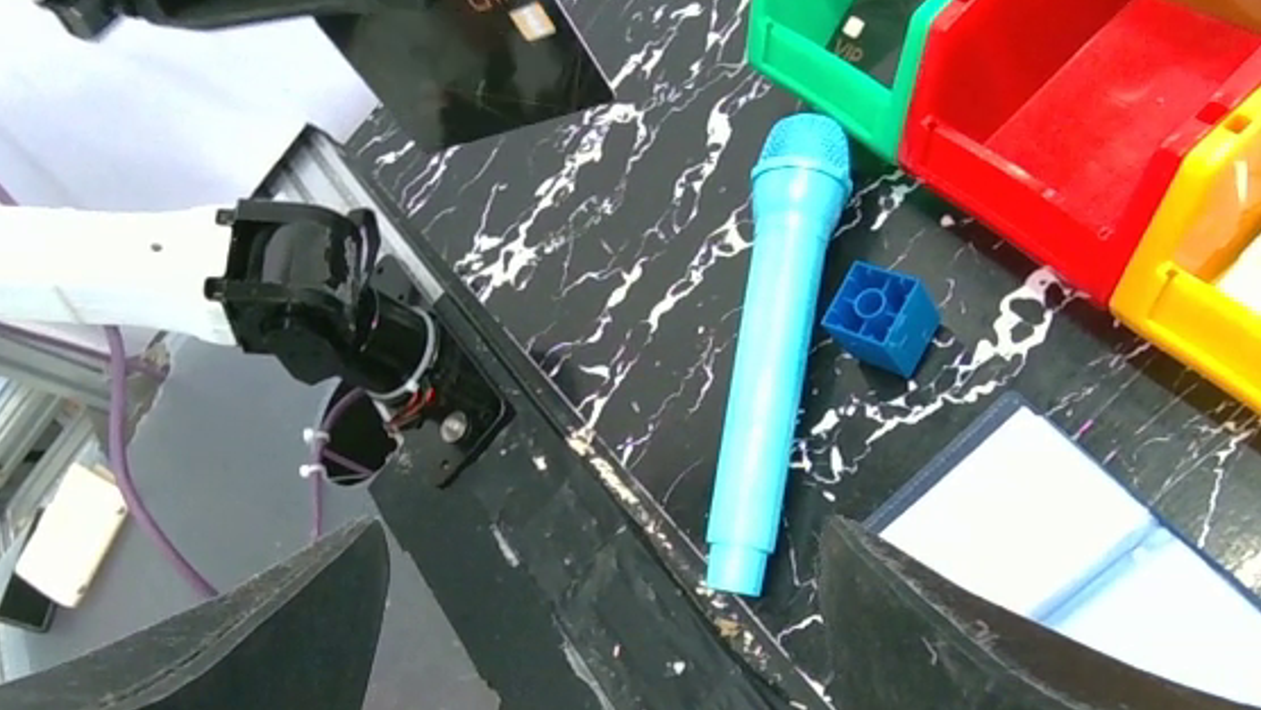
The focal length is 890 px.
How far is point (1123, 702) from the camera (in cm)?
7.5
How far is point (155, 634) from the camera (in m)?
0.094
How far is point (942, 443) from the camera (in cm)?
38.6
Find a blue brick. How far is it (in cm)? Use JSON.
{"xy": [883, 314], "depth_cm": 37.8}
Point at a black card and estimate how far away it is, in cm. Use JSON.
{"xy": [488, 62], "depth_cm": 24.5}
